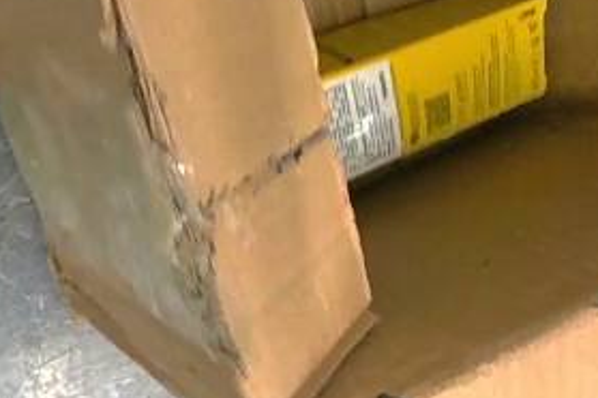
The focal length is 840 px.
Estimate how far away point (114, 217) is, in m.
0.192
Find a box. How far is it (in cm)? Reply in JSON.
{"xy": [577, 272], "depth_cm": 22.4}
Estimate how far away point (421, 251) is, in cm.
25.2
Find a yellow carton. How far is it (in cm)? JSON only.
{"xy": [425, 73], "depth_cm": 28.1}
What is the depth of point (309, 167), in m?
0.170
